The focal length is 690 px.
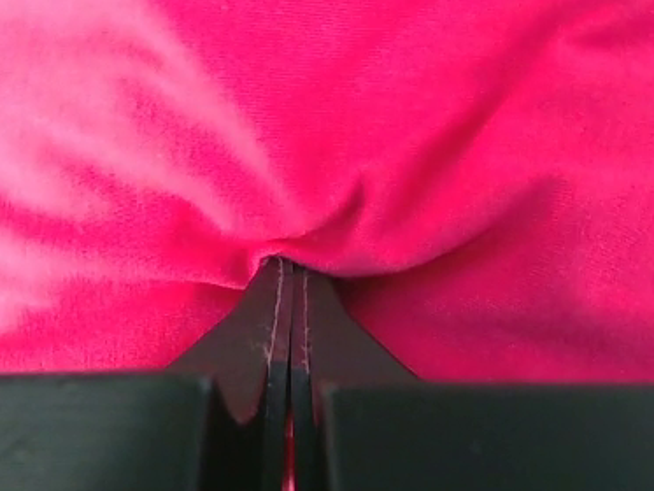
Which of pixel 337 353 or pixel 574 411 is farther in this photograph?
pixel 337 353

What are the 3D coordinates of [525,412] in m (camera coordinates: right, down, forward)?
(0.010, 0.008, 0.035)

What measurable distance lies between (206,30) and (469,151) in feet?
0.169

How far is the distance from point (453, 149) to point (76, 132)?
0.070 m

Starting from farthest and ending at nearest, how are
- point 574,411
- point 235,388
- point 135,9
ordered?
point 135,9 > point 235,388 > point 574,411

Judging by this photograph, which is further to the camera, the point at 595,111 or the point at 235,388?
the point at 595,111

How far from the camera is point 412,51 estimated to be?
0.119m

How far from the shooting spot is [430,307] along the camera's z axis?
13.2 centimetres

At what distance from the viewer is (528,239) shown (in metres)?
0.127

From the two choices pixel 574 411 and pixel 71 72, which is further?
pixel 71 72

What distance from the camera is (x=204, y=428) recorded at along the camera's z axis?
3.9 cm

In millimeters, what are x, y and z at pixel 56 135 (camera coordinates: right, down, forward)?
(-51, -21, 127)

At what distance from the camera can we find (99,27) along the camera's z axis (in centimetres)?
12.1

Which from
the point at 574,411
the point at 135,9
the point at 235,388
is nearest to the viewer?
the point at 574,411

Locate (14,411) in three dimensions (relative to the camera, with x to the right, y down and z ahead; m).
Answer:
(-0.016, 0.008, 0.034)

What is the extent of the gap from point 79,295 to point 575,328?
0.311 feet

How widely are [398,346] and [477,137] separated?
42 mm

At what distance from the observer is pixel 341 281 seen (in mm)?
135

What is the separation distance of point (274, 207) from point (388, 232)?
0.021 meters

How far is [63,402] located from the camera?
0.114 feet

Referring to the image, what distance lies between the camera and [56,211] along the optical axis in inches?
5.09

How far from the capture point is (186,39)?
11.7 centimetres

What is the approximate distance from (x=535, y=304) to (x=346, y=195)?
41 mm
